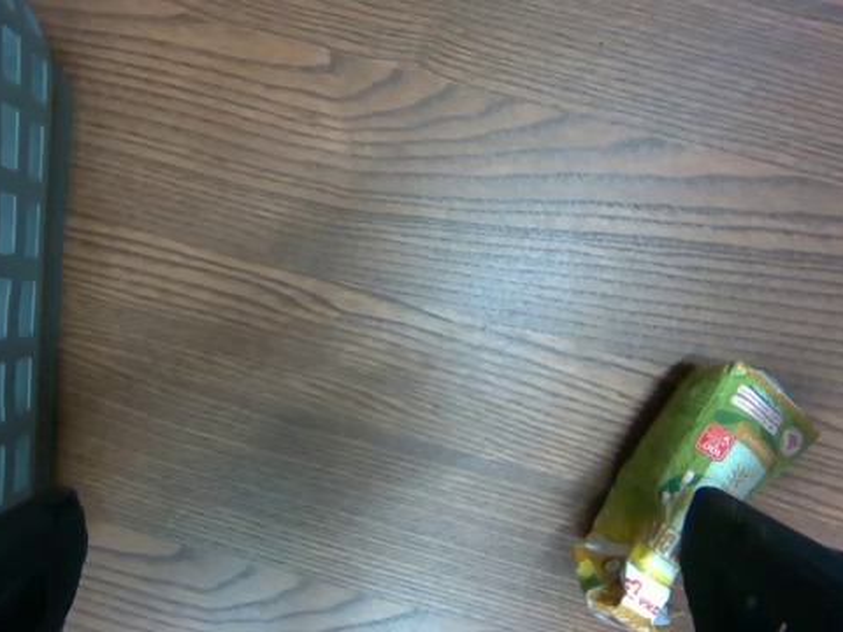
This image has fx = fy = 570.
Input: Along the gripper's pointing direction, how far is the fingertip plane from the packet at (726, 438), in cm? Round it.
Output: The packet at (726, 438): 14 cm.
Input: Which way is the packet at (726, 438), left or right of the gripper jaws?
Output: Right, judging by the image.
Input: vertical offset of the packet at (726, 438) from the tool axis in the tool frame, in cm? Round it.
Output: Go 9 cm down.
